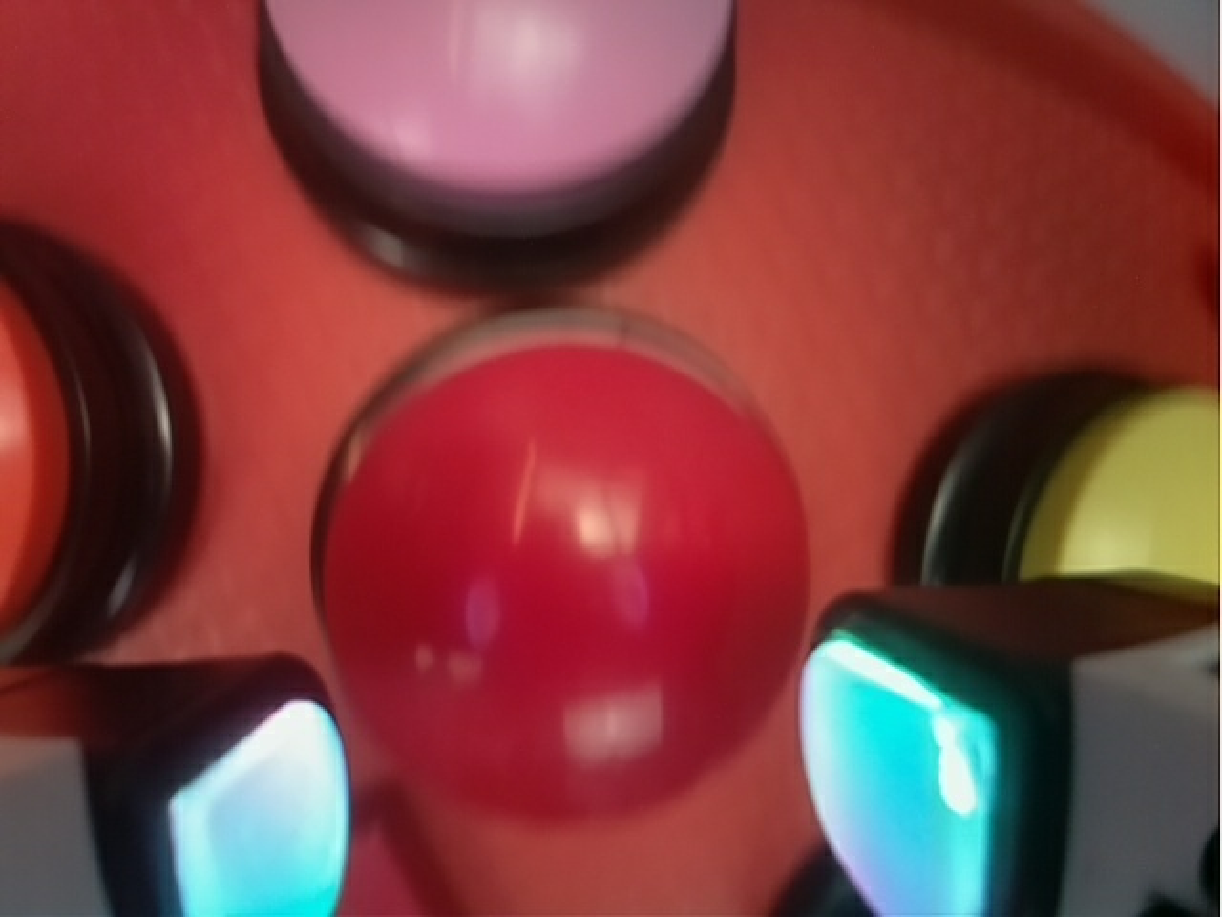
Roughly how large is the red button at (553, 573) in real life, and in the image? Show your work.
Real size: about 7.0 cm
Opposite edges: (321, 573), (806, 573)
Apparent size = 806 - 321 = 485 px
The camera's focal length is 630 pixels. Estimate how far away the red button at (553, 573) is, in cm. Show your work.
Distance = focal length * real size / apparent size = 630 * 7.0 / 485 = 9.1 cm
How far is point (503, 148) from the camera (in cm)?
8.8
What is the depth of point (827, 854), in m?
0.13
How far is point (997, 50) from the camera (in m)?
0.13
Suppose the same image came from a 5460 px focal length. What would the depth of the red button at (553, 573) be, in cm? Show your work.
Distance = focal length * real size / apparent size = 5460 * 7.0 / 485 = 78.8 cm
